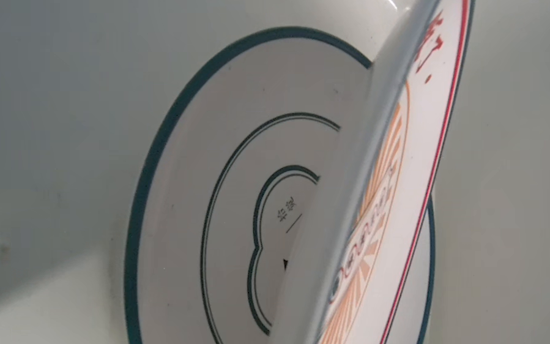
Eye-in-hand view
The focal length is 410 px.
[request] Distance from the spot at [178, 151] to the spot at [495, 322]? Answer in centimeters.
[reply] Straight line: 18.7 centimeters.
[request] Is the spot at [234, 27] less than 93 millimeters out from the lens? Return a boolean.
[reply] false
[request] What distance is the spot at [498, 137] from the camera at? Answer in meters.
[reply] I'd estimate 0.228 meters.
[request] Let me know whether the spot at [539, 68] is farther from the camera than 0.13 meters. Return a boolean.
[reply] true
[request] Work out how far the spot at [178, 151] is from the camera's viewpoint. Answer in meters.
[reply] About 0.143 meters from the camera.
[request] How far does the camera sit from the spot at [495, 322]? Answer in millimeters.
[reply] 219 millimeters or so.
